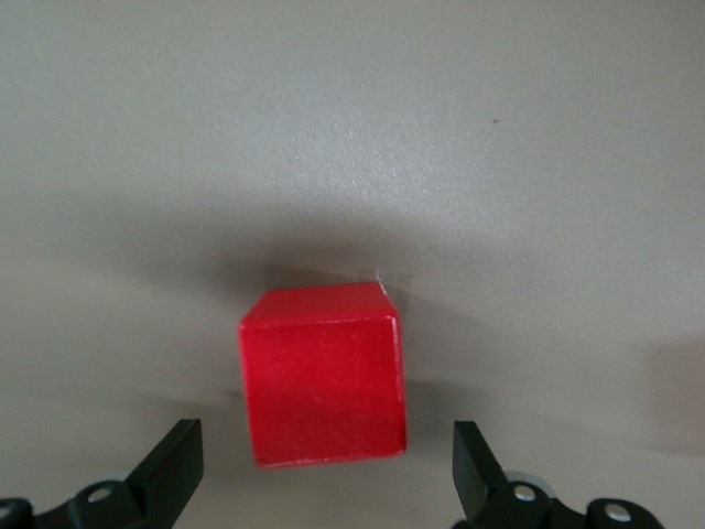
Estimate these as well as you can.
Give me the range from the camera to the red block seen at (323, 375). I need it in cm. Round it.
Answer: 13
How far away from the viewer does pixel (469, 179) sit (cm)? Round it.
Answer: 17
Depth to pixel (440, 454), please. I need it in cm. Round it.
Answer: 19
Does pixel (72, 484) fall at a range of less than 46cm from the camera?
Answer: yes
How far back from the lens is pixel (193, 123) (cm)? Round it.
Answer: 17
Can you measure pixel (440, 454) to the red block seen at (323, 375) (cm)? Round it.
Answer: 9
